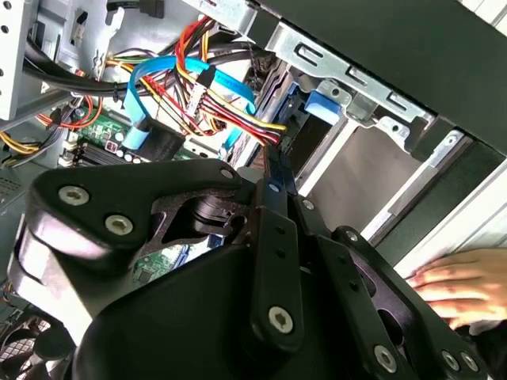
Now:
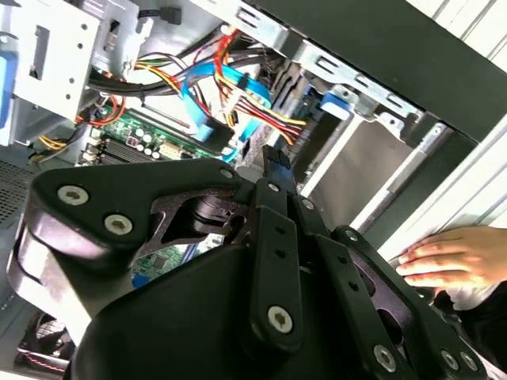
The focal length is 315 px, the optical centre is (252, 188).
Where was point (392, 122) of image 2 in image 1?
[395, 128]
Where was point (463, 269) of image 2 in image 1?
[478, 297]
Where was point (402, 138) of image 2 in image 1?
[406, 148]
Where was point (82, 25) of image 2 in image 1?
[5, 3]
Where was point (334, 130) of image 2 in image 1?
[324, 137]
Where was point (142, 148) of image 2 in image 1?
[122, 154]
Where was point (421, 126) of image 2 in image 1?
[431, 134]
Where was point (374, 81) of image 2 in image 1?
[370, 75]
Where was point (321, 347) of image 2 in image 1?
on the gripper
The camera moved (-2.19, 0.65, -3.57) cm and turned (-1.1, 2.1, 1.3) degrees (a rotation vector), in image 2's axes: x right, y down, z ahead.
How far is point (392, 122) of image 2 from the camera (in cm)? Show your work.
Same point in image 1: (395, 128)
Lens distortion: small
Without the rotation = (395, 128) rotated by (1.1, -2.1, -1.3) degrees = (380, 120)
Disparity in x = 380 - 392 = -12 px
Pixels from centre = 380 - 252 = 128 px
Depth = (focal length * move right - pixels from centre * move ahead) / disparity = (315 * (-2.19) - 128 * (-3.57)) / (-12) = (-689.85 - (-456.96)) / (-12) = -232.89 / (-12) = 19.4 cm
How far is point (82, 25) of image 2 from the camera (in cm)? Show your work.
Same point in image 1: (5, 3)
Lens distortion: small
Without the rotation = (5, 3) rotated by (1.1, -2.1, -1.3) degrees = (-22, -5)
Disparity in x = -22 - 82 = -104 px
Pixels from centre = -22 - 252 = -274 px
Depth = (focal length * move right - pixels from centre * move ahead) / disparity = (315 * (-2.19) - (-274) * (-3.57)) / (-104) = (-689.85 - 978.18) / (-104) = -1668.03 / (-104) = 16.0 cm
